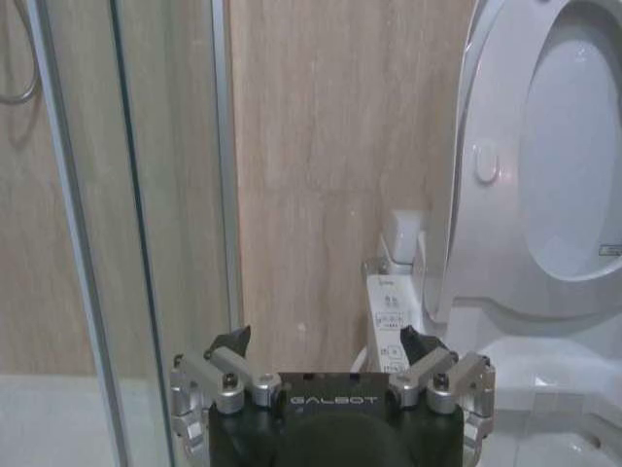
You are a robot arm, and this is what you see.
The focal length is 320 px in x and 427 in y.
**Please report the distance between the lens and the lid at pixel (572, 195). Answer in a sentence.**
Its depth is about 49.8 centimeters.

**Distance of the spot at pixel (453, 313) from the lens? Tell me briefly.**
Roughly 45.8 centimeters from the viewpoint.

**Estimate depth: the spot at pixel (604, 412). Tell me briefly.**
Close to 40.8 centimeters.

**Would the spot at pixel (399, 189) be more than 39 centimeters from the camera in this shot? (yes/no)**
Yes.

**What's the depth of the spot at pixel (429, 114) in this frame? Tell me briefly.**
Estimated at 73.3 centimeters.

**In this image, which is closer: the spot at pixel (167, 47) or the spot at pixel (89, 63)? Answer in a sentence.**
The nearer one is the spot at pixel (89, 63).

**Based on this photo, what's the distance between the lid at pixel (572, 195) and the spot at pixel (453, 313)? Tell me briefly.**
Roughly 25.3 centimeters.

